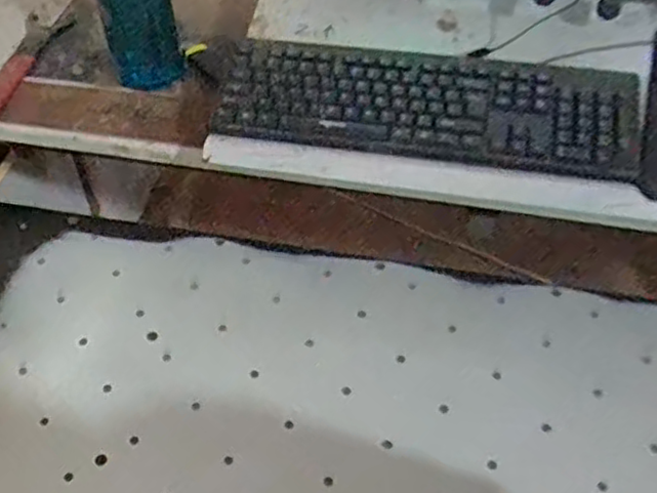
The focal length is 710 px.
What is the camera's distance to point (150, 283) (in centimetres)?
82.3

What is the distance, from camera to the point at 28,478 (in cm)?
67.2

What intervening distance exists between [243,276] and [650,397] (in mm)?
446

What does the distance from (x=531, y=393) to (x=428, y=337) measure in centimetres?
11.6

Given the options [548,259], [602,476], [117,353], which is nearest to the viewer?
[602,476]

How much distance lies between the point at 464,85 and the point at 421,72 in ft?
0.156

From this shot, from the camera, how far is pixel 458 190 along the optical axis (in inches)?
29.69

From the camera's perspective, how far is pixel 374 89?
747mm

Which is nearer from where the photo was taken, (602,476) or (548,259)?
(602,476)

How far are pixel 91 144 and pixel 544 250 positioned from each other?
53.9cm

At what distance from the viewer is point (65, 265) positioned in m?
0.836

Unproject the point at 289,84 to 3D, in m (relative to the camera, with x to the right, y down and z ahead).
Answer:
(-0.042, -0.172, 0.757)

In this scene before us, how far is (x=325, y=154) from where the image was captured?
740 mm

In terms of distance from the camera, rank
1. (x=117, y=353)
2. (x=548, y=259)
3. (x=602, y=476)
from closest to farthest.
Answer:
(x=602, y=476)
(x=117, y=353)
(x=548, y=259)

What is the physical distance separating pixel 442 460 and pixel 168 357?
303 mm

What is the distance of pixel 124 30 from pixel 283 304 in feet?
1.210

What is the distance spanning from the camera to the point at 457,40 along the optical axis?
83.5 centimetres

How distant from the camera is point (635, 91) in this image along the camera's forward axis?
0.729m

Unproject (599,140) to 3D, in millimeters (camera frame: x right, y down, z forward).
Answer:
(256, -100, 698)

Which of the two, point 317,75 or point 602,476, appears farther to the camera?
point 317,75

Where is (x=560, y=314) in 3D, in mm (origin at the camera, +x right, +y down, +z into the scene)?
(253, 74, 801)

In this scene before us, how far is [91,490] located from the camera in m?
0.669
